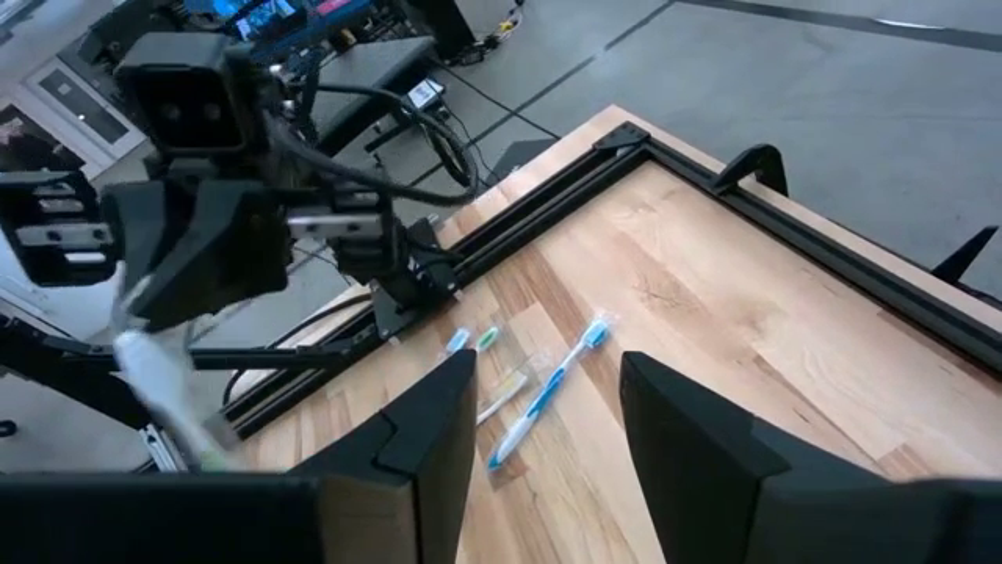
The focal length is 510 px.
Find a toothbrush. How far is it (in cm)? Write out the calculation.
Location: (597, 334)
Opposite edges: (488, 468), (606, 322)
Apparent size = √((606 − 488)² + (468 − 322)²) = 188 px
True size ≈ 18.5 cm
Distance = focal length × true size ÷ apparent size = 510 × 18.5 ÷ 188 = 50.2 cm
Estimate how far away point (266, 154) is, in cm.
25.5
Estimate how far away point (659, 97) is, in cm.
241.1
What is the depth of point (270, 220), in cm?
23.9
